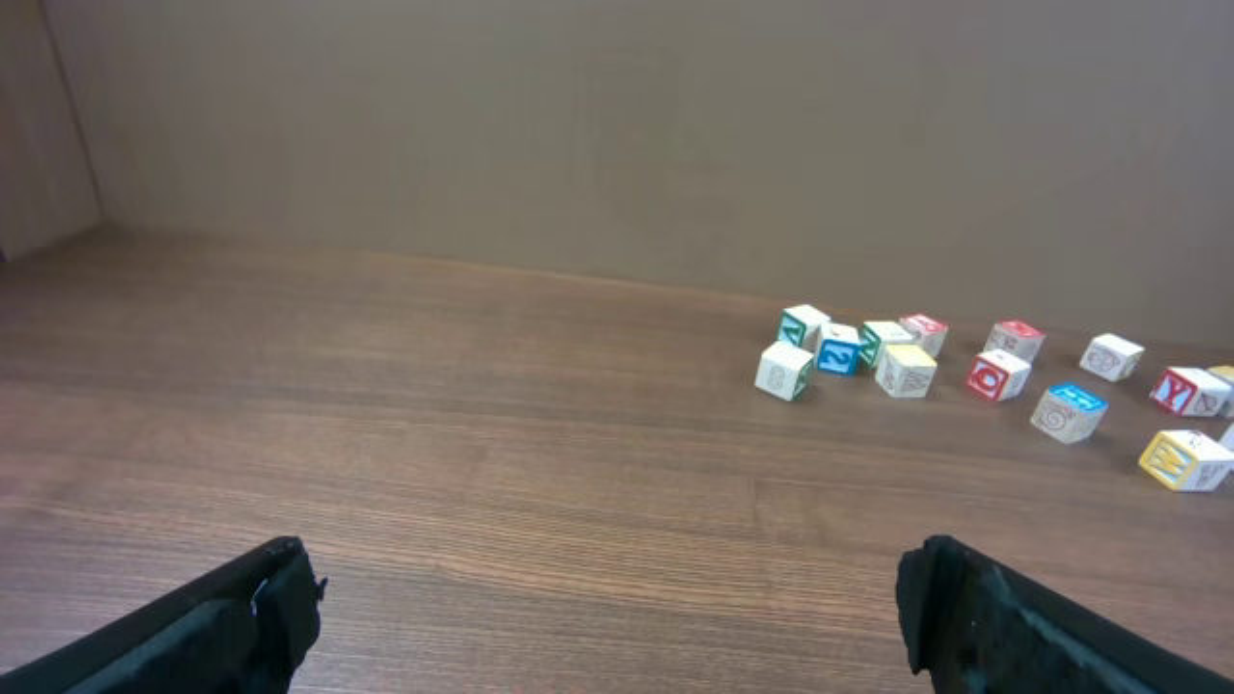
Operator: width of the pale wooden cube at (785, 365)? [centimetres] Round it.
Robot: 4 cm
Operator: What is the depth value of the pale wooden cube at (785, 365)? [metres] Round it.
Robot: 0.46 m
